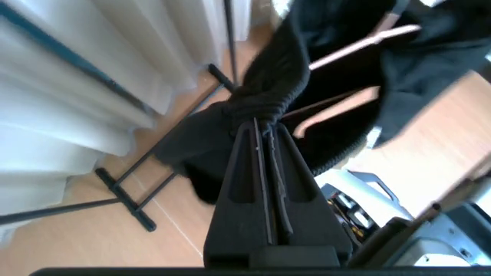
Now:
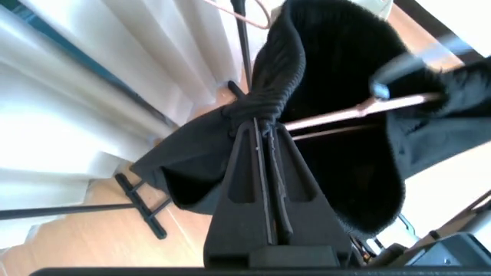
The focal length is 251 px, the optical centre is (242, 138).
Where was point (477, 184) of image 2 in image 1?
[448, 155]
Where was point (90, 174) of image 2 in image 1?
[68, 171]
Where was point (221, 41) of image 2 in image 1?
[202, 23]
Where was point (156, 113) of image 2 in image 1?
[135, 102]
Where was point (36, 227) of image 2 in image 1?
[11, 231]
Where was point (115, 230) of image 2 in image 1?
[100, 227]
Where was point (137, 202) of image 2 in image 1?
[122, 197]
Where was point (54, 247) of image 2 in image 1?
[33, 250]
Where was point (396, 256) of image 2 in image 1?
[397, 231]
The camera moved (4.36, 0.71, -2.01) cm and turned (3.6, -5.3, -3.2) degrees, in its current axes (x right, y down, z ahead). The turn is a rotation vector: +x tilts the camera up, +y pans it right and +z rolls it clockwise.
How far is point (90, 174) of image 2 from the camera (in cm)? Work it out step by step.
Same point in image 1: (68, 171)
Lens distortion: small
Corrected for the turn = (68, 171) rotated by (-3.6, 5.3, 3.2) degrees = (97, 176)
Shift in x = 97 - 90 = 7 px, too small to triangulate
Estimated depth ≈ 113.9 cm
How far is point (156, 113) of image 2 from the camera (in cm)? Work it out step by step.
Same point in image 1: (135, 102)
Lens distortion: small
Corrected for the turn = (135, 102) rotated by (-3.6, 5.3, 3.2) degrees = (164, 114)
Shift in x = 164 - 156 = 8 px, too small to triangulate
Estimated depth ≈ 113.1 cm
